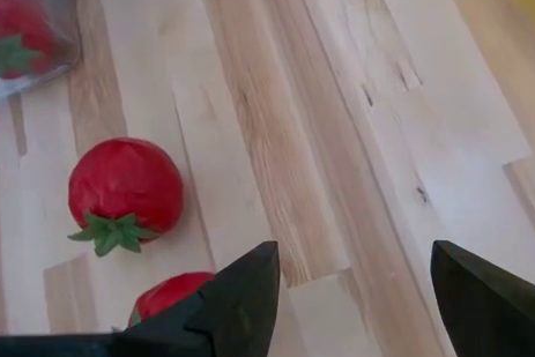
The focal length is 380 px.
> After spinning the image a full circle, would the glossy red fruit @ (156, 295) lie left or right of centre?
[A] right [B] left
B
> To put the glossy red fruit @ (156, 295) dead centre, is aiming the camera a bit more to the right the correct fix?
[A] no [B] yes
A
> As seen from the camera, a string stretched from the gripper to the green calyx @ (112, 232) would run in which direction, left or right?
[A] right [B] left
B
